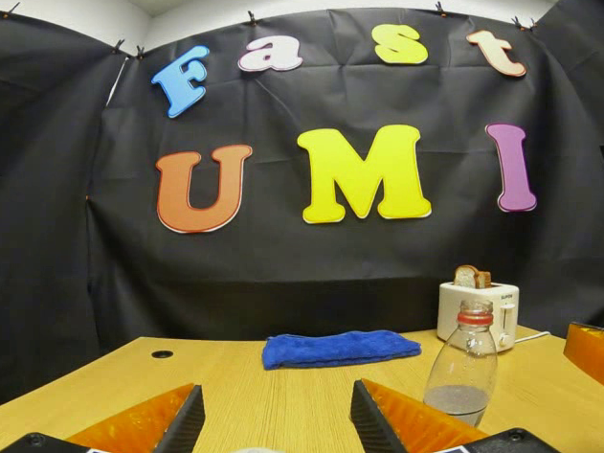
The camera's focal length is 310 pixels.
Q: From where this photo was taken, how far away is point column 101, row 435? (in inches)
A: Point column 101, row 435 sits about 2.6 inches away.
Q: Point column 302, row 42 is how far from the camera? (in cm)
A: It's roughly 95.2 centimeters from the lens.
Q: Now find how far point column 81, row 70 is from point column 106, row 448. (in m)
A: roughly 1.367 meters
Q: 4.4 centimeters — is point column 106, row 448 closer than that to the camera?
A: No
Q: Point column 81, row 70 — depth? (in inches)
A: I'd estimate 32.4 inches.
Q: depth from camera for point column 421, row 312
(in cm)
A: Somewhere near 72.1 centimeters.
